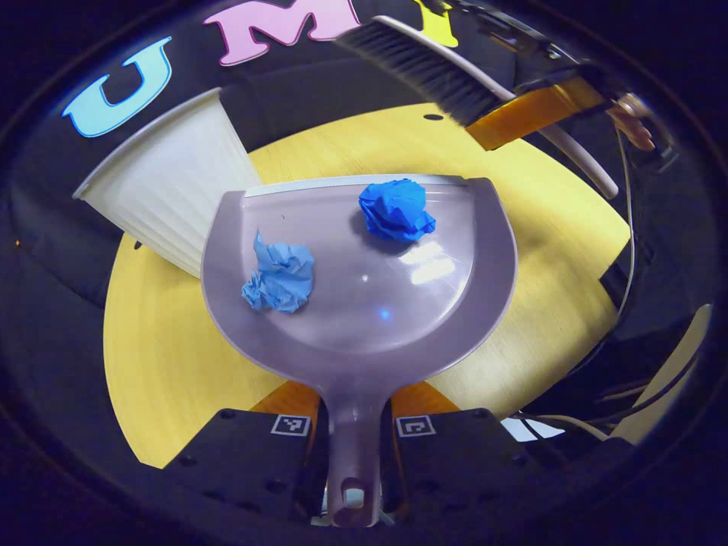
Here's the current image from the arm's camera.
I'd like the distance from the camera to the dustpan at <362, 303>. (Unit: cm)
15 cm

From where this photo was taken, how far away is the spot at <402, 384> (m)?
0.10 m

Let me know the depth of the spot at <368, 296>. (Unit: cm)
15 cm

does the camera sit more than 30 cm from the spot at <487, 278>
no

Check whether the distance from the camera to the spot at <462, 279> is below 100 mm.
no

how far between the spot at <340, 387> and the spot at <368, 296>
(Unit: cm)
6 cm

